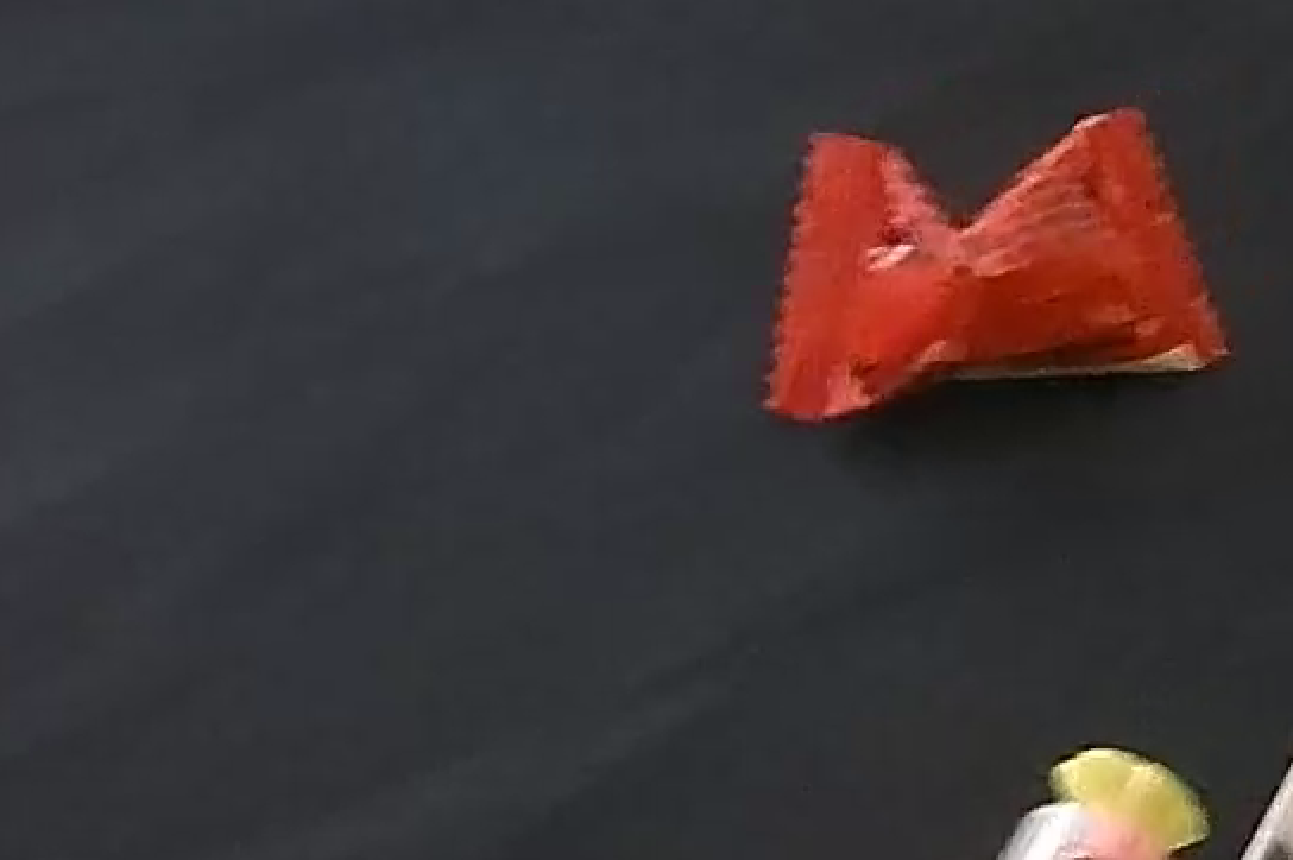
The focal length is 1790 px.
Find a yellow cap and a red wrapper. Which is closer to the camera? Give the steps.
Yellow cap: at (1118, 787), depth ≈ 17.0 cm
Red wrapper: at (1077, 274), depth ≈ 21.0 cm
Depths: 17.0 < 21.0
Closer to the camera: yellow cap
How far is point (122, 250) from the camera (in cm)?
23.2
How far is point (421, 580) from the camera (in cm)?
20.1
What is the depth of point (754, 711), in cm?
19.2
